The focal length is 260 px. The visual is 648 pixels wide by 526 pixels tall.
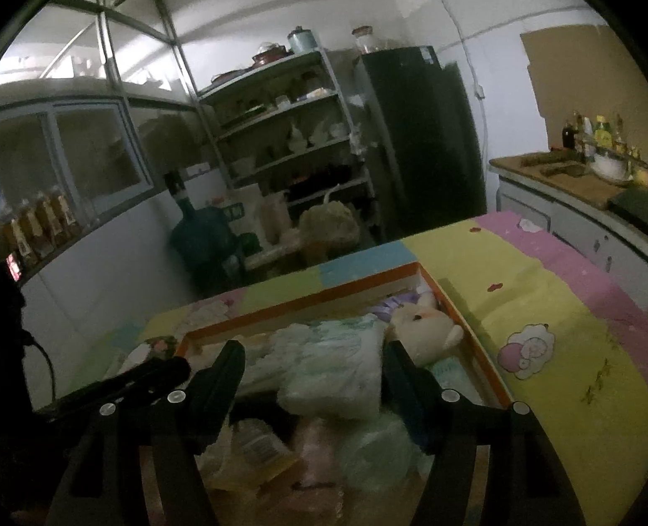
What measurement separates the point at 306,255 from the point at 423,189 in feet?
3.83

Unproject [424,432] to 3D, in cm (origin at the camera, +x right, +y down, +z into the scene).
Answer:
(3.3, 5.4, 6.5)

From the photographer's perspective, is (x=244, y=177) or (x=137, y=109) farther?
(x=244, y=177)

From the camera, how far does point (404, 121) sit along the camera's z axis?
4.818ft

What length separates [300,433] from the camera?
145mm

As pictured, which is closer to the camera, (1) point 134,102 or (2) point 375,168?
(1) point 134,102

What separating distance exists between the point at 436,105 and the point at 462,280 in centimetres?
171.6

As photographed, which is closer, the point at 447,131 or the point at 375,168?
the point at 447,131

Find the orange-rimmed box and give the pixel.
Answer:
(480, 350)

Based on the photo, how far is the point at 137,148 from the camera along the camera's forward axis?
935mm

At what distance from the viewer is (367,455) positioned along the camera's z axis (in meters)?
0.10

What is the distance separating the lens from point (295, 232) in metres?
1.27

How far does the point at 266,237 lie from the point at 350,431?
1.38m

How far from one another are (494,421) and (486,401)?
0.09 meters

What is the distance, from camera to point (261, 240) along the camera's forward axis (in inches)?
52.77

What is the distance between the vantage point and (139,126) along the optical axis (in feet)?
3.24

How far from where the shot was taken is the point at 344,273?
0.36 metres

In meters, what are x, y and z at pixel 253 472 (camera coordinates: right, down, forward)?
(-0.045, 0.135, 0.121)

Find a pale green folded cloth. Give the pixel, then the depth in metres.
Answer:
[338,368], 0.144 metres
